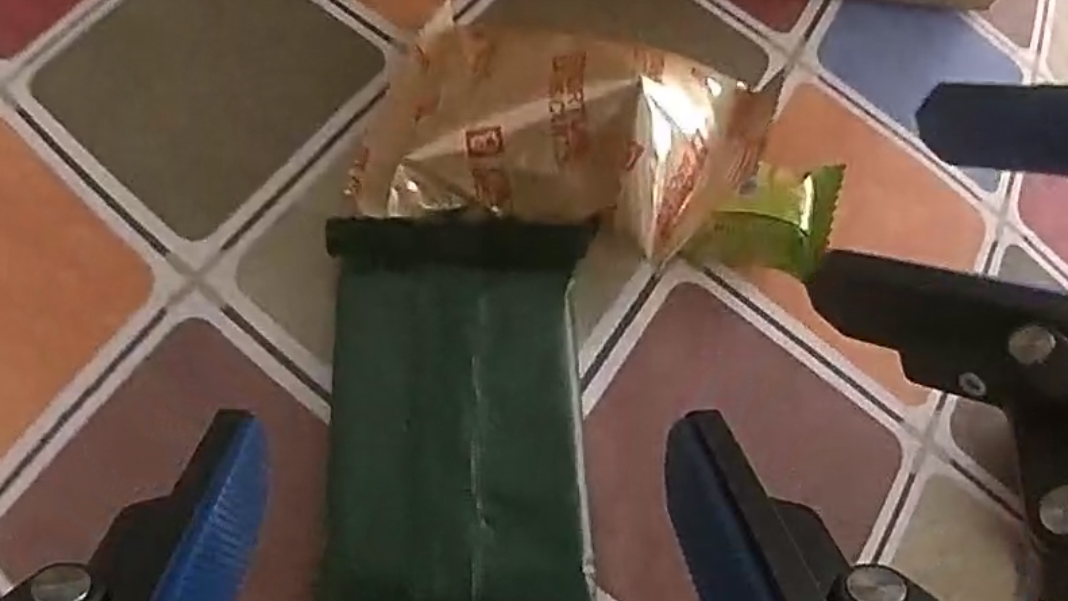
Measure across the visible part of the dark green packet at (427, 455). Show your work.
True span ≈ 4.6 cm
Edges: (330, 455), (581, 455)
Span in pixels = 581 - 330 = 251 px
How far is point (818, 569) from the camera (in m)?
0.080
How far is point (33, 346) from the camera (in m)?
0.154
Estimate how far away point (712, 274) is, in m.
0.181
